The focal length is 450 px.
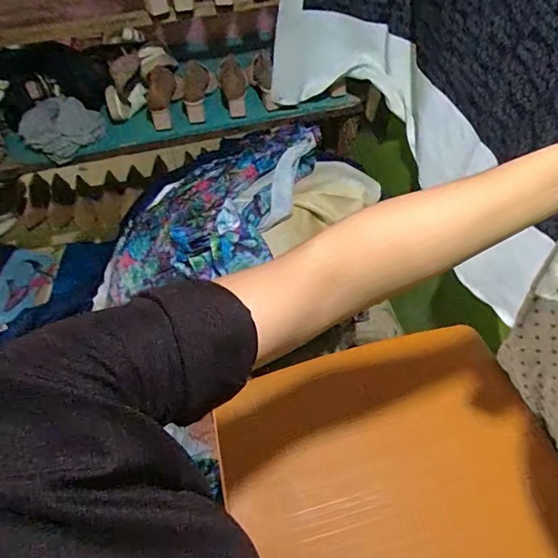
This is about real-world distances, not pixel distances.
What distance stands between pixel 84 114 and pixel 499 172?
43.45 inches

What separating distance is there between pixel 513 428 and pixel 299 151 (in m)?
0.730

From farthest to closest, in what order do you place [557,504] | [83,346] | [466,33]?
[466,33], [557,504], [83,346]

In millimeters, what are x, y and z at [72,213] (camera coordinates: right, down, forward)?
(-671, -212, 1464)

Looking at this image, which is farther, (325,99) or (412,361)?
(325,99)

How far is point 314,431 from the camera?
2.239 ft

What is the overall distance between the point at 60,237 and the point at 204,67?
0.855 m

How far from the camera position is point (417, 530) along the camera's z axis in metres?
0.611

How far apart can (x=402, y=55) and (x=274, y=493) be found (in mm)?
1027

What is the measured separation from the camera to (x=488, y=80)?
0.822 meters

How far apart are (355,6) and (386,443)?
3.439 feet

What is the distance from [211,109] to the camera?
4.093 ft

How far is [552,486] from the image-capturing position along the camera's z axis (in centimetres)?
62.7

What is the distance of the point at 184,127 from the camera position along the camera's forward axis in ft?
3.964

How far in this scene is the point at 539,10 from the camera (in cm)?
66.7

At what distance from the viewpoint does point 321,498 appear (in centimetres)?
63.4

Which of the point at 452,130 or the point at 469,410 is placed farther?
the point at 452,130

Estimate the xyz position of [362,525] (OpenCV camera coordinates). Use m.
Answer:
(0.115, 0.339, 0.619)

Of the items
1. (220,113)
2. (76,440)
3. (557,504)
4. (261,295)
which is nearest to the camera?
(76,440)

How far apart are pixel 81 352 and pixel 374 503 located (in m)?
0.531

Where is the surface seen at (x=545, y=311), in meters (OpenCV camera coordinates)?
(0.350, 0.042, 0.591)

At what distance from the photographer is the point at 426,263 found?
34.6 centimetres

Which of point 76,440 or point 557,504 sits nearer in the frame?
point 76,440
